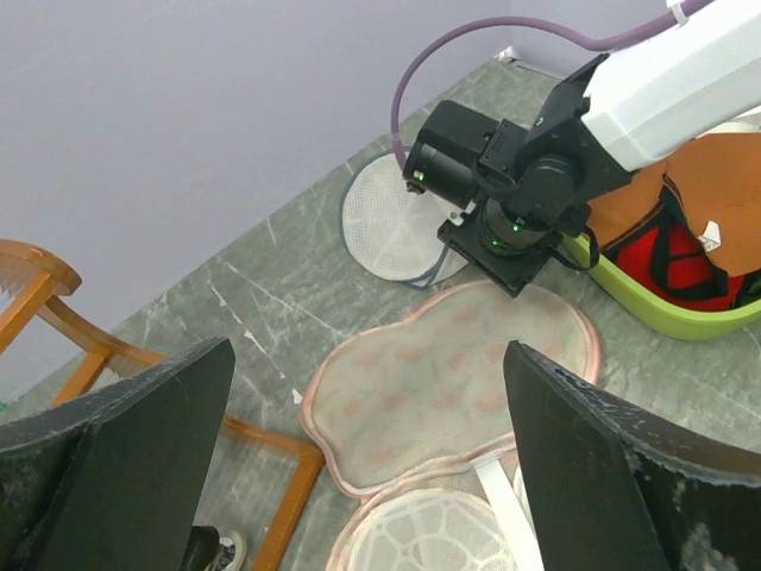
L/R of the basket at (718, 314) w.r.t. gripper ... right
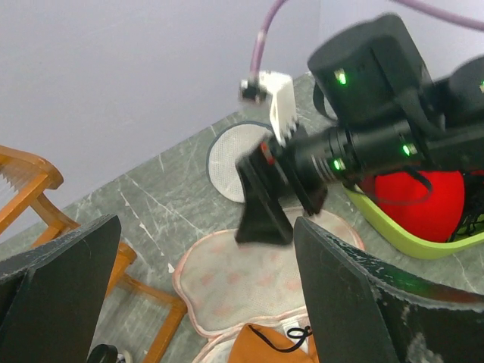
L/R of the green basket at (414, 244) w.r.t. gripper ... right
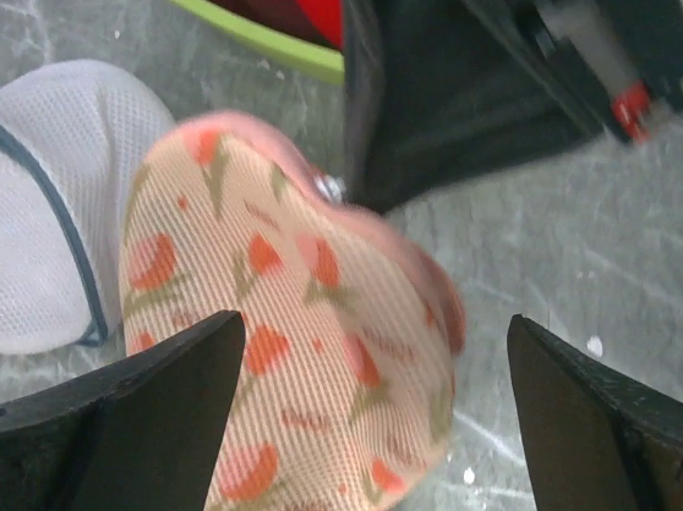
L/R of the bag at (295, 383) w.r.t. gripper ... left
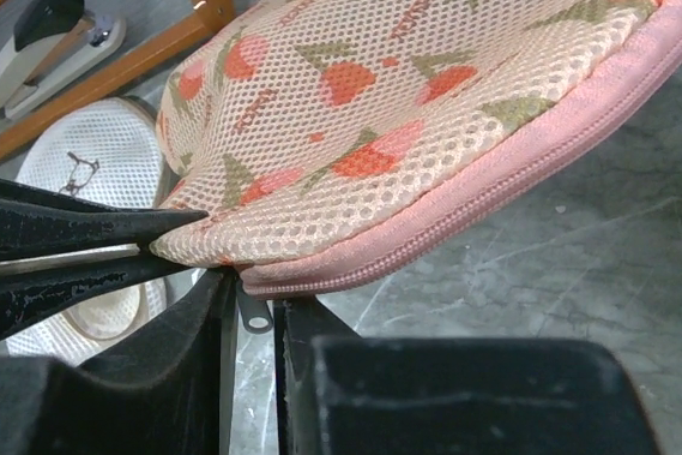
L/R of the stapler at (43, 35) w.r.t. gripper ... left
